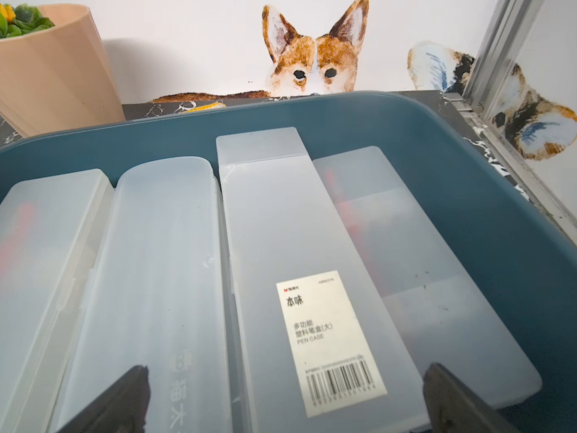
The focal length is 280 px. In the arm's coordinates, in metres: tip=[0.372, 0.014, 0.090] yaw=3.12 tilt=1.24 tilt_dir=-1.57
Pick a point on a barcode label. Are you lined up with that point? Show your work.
Barcode label: at (338, 375)
Going straight down, the gripper lands at: (291, 395)
Error right in the image ≈ 0.019 m
Error up in the image ≈ 0.007 m
Image right, in the arm's axes = (cos(yaw), sin(yaw)) = (cos(3.12), sin(3.12)) = (-1.000, 0.022)
Image up, in the arm's axes = (-sin(yaw), cos(yaw)) = (-0.022, -1.000)
Move = error right × image right + error up × image up = 0.019 × (-1.000, 0.022) + 0.007 × (-0.022, -1.000) = (-0.019, -0.007) m
New position = tip + move = (0.372, 0.014) + (-0.019, -0.007) = (0.353, 0.007) m
Length of the move = √((-0.019)² + (-0.007)²) = 0.02025 m
Lined up (within 0.02 m)? 0.02025 ≥ 0.02, so no
